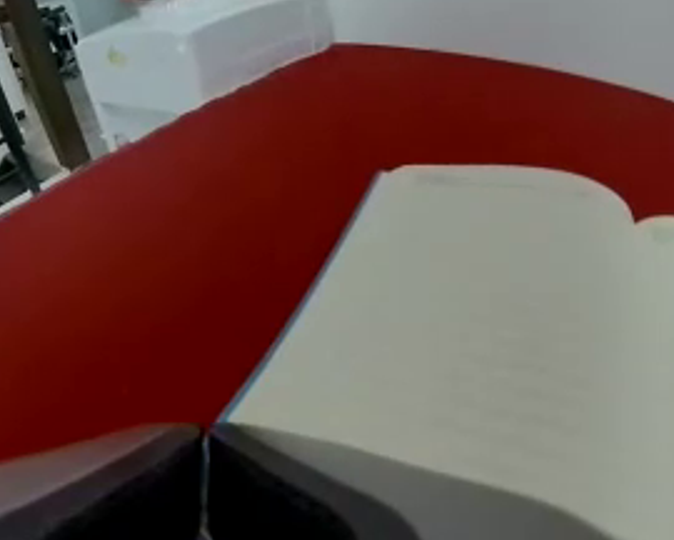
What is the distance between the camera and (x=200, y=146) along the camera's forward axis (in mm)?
290

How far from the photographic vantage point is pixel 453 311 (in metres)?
0.164

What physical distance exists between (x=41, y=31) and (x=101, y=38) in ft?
4.805

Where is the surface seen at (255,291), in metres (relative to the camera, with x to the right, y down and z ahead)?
(-0.037, 0.010, 0.176)

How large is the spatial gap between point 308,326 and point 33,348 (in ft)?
0.429

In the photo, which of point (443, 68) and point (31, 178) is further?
point (31, 178)

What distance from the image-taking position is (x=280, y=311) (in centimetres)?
16.7

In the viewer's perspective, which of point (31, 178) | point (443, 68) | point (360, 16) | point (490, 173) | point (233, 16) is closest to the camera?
point (490, 173)

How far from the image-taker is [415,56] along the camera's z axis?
475 mm

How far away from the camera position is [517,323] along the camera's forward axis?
160mm

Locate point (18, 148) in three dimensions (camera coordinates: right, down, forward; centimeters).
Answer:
(-151.5, -60.0, 133.4)

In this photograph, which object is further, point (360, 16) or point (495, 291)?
point (360, 16)

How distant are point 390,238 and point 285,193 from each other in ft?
0.257

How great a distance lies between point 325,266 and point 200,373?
0.248ft

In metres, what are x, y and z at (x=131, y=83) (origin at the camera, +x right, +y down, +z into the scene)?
(-0.256, -0.249, 0.406)

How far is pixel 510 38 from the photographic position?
0.444 metres

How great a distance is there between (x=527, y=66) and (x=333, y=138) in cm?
32.5

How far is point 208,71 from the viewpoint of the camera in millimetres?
362

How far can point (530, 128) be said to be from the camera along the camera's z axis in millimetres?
308

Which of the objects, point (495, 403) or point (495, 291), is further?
point (495, 291)

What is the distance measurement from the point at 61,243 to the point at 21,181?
2002mm

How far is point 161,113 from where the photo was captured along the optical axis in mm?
412

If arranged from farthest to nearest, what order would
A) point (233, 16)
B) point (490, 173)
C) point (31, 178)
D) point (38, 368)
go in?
point (31, 178), point (233, 16), point (490, 173), point (38, 368)
